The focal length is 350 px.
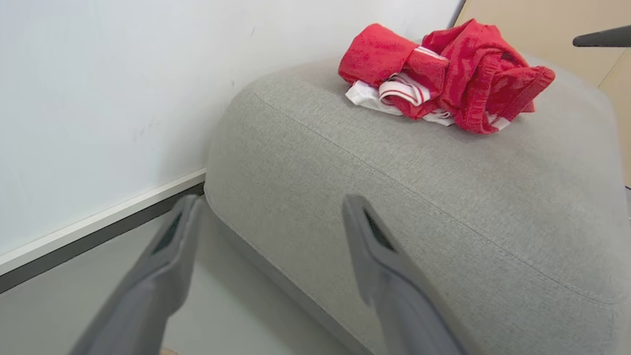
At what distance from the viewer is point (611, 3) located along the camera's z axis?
1.22 m

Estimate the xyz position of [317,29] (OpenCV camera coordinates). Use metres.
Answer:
(0.003, -0.340, 0.804)

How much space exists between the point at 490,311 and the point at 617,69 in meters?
1.30

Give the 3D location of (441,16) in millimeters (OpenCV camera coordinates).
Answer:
(499, -645, 1463)

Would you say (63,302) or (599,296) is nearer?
(599,296)

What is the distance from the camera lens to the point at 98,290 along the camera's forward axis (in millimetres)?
523

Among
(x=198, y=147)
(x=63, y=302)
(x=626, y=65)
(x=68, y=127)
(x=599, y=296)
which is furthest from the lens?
(x=626, y=65)

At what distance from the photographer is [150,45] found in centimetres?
47.5

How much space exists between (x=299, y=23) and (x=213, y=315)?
0.60 m

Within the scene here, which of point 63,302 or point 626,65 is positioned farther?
point 626,65

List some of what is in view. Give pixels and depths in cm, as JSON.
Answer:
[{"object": "seat", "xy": [449, 207], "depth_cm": 40.4}, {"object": "clothing", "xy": [442, 73], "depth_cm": 45.0}]

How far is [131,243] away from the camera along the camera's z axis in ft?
2.01

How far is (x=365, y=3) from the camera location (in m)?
0.91

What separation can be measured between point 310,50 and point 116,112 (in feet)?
1.61

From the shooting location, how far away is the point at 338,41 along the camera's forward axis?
91.2 centimetres

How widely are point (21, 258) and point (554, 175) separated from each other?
74.1 cm

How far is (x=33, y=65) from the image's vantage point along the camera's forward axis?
359mm

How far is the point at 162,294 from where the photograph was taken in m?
0.07
